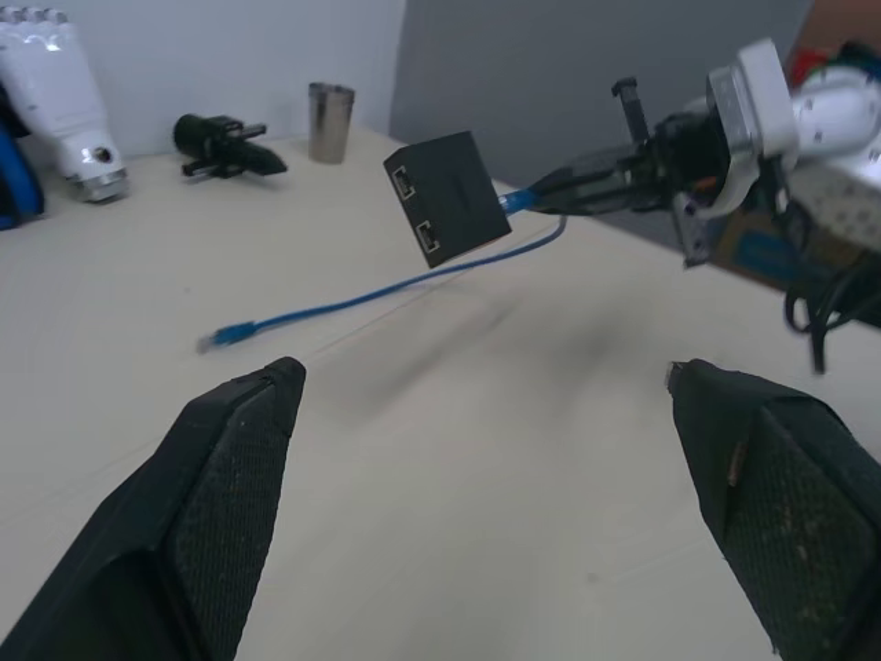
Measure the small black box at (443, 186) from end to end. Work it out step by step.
True size ≈ 6.1 cm
Opposite edges: (424, 142), (471, 248)
Size in the image = √((471 - 424)² + (248 - 142)²) = 116 px
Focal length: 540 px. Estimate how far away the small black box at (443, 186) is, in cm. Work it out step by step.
Depth = focal length × true size / size in the image = 540 × 6.1 / 116 = 28.4 cm
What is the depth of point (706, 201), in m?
0.309
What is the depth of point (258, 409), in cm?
8.1
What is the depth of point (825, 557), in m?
0.061
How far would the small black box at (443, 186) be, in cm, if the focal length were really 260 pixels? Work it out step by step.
Depth = focal length × true size / size in the image = 260 × 6.1 / 116 = 13.7 cm
